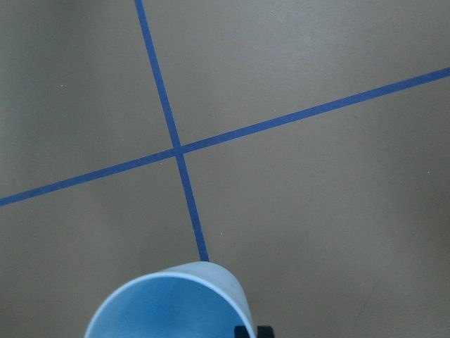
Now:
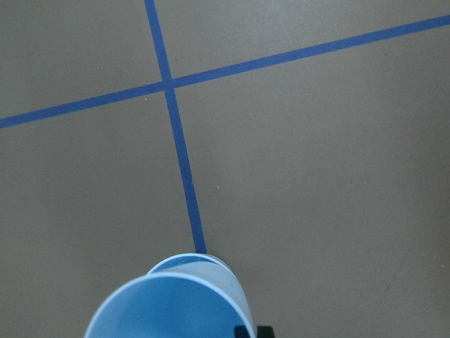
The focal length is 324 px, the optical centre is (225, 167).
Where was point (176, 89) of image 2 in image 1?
[184, 154]
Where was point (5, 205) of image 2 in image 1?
[58, 252]
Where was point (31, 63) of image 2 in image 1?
[70, 137]
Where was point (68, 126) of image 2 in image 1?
[102, 188]
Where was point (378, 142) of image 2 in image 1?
[350, 192]
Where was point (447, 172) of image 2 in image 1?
[408, 214]
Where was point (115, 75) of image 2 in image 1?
[136, 145]
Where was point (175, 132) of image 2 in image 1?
[185, 189]
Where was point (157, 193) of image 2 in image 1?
[174, 239]
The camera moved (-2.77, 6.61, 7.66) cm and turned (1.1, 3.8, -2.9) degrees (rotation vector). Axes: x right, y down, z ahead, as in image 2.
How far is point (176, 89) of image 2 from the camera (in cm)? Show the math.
Same point in image 1: (184, 154)
Lens distortion: small
Without the rotation = (184, 154) rotated by (-1.1, -3.8, 2.9) degrees = (163, 157)
Parallax in y = 157 - 89 = 68 px
Pixels from centre = 157 - 167 = -10 px
Depth = (focal length · move down - pixels from centre · move ahead) / parallax = (324 · 6.61 - (-10) · 7.66) / 68 = (2141.64 - (-76.6)) / 68 = 2218.24 / 68 = 32.6 cm
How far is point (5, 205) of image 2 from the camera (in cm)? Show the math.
Same point in image 1: (58, 252)
Lens distortion: small
Without the rotation = (58, 252) rotated by (-1.1, -3.8, 2.9) degrees = (24, 253)
Parallax in y = 253 - 205 = 48 px
Pixels from centre = 253 - 167 = 86 px
Depth = (focal length · move down - pixels from centre · move ahead) / parallax = (324 · 6.61 - 86 · 7.66) / 48 = (2141.64 - 658.76) / 48 = 1482.88 / 48 = 30.9 cm
